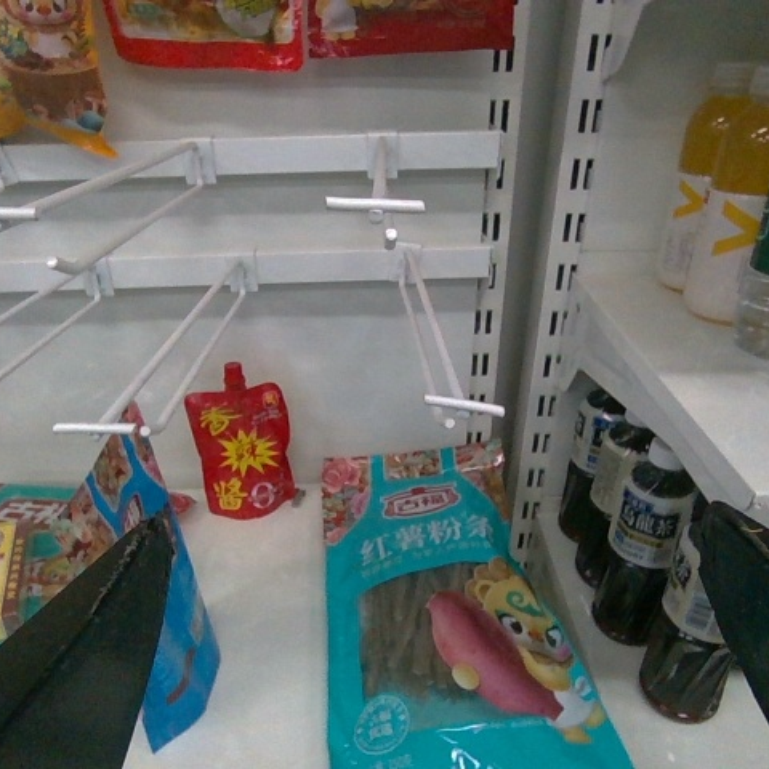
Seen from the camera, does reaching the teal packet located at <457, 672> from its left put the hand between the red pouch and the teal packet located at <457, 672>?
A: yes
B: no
A
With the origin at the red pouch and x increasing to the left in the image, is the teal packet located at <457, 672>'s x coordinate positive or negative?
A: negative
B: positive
A
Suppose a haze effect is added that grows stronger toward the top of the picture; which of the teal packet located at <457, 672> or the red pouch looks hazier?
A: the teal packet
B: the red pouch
B
